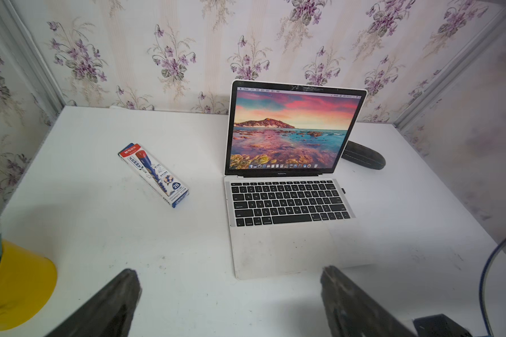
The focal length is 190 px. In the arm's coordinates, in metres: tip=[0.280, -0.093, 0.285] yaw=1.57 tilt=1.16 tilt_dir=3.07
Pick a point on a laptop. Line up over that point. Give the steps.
Laptop: pixel (295, 228)
Going straight down, the gripper lands at: (204, 316)
Gap right in the picture: about 0.185 m
Gap up in the picture: about 0.144 m
Picture right, in the arm's axes = (cos(yaw), sin(yaw)) = (cos(1.57), sin(1.57)) = (0.001, 1.000)
Picture up, in the arm's axes = (-sin(yaw), cos(yaw)) = (-1.000, 0.001)
Move = gap right * picture right + gap up * picture up = 0.185 * (0.001, 1.000) + 0.144 * (-1.000, 0.001) = (-0.144, 0.185) m
Goal = tip + move = (0.280, -0.093) + (-0.144, 0.185) = (0.136, 0.092) m
Distance to move = sqrt((-0.144)^2 + 0.185^2) = 0.234 m
Already lined up (within 0.02 m)? 0.234 >= 0.02, so no
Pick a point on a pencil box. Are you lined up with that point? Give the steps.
Pencil box: pixel (159, 178)
Going straight down, the gripper lands at: (204, 316)
Gap right in the picture: about -0.119 m
Gap up in the picture: about 0.234 m
Picture right, in the arm's axes = (cos(yaw), sin(yaw)) = (cos(1.57), sin(1.57)) = (0.001, 1.000)
Picture up, in the arm's axes = (-sin(yaw), cos(yaw)) = (-1.000, 0.001)
Move = gap right * picture right + gap up * picture up = -0.119 * (0.001, 1.000) + 0.234 * (-1.000, 0.001) = (-0.234, -0.119) m
Goal = tip + move = (0.280, -0.093) + (-0.234, -0.119) = (0.046, -0.212) m
Distance to move = sqrt((-0.234)^2 + (-0.119)^2) = 0.263 m
Lined up (within 0.02 m)? 0.263 >= 0.02, so no
